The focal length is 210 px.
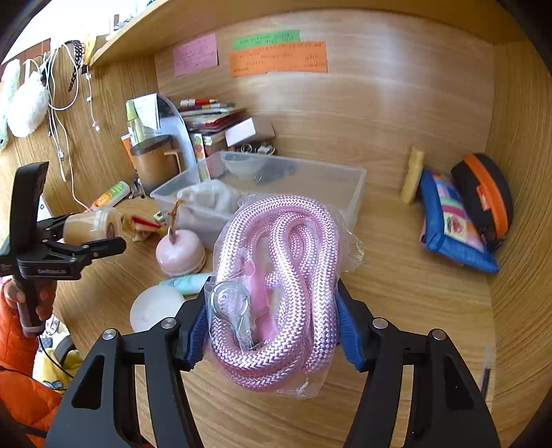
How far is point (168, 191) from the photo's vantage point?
0.287m

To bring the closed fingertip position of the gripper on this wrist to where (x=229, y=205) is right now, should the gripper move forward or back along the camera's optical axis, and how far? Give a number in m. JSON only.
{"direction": "forward", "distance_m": 0.129}

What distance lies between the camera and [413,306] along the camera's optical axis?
0.601ft

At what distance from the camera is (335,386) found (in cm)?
13.7

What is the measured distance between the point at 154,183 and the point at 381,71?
47.8 centimetres

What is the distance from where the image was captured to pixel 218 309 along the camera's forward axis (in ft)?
0.295

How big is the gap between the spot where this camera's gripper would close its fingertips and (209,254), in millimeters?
165

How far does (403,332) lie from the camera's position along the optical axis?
0.224ft

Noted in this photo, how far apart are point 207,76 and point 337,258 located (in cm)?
50.5

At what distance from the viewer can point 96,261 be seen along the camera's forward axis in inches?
10.54

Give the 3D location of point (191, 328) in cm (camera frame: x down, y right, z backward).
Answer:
(3.9, -3.2, -7.3)

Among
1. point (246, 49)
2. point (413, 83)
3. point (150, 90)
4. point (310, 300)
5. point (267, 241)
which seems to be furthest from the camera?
point (150, 90)

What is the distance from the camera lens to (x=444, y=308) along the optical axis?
170mm

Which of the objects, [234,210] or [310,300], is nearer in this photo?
[310,300]

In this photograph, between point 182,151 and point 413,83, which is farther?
point 182,151

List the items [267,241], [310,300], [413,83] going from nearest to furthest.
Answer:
[310,300] → [267,241] → [413,83]

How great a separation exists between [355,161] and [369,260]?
8.73 inches

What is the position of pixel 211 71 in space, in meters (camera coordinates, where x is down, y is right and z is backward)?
(-0.362, -0.142, -0.378)

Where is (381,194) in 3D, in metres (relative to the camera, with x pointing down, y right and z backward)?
(-0.062, 0.199, -0.353)

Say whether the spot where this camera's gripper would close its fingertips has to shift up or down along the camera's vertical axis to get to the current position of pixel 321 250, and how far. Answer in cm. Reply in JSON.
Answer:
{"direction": "up", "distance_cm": 2.5}

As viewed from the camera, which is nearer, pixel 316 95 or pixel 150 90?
pixel 316 95

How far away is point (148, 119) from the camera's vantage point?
329 mm

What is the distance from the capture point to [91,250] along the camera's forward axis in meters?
0.150

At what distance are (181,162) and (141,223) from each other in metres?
0.168

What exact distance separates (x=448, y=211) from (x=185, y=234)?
0.334 metres

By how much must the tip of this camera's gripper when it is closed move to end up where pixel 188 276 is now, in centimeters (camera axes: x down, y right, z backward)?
(1.9, -9.7, -9.6)

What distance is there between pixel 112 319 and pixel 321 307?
253 millimetres
